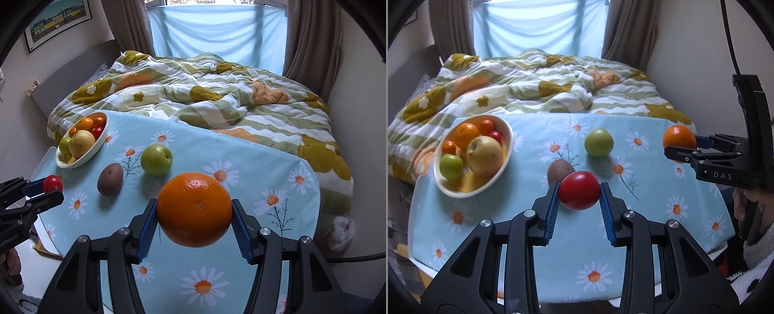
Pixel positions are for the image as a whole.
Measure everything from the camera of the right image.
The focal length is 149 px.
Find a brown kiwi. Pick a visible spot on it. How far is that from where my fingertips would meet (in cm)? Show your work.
Where the fingertips would meet: at (579, 186), depth ≈ 13.1 cm
Brown kiwi: at (558, 170), depth ≈ 23.3 cm
Forward = object depth - fingertip depth = 23.3 - 13.1 = 10.2 cm
Right of the fingertips ≈ -3.5 cm
Down from the fingertips ≈ 0.1 cm
Straight-line distance = sqrt(forward^2 + right^2 + down^2) = sqrt(10.2^2 + (-3.5)^2 + 0.1^2) = 10.8 cm
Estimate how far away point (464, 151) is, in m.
0.26
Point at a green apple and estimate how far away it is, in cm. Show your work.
Pixel: (599, 143)
Edge pixels: (584, 143), (614, 143)
Apparent span = 614 - 584 = 30 px
Actual span ≈ 5.6 cm
Distance from the camera = focal length * actual span / apparent span = 149 * 5.6 / 30 = 27.8 cm
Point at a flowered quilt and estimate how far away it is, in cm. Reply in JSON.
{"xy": [545, 82], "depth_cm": 69.7}
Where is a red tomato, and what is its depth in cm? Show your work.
Pixel: (579, 190)
Edge pixels: (562, 203), (596, 179)
Apparent span = sqrt((596 - 562)^2 + (203 - 179)^2) = 42 px
Actual span ≈ 3.2 cm
Distance from the camera = focal length * actual span / apparent span = 149 * 3.2 / 42 = 11.4 cm
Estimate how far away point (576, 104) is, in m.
0.61
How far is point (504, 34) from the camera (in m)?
0.99
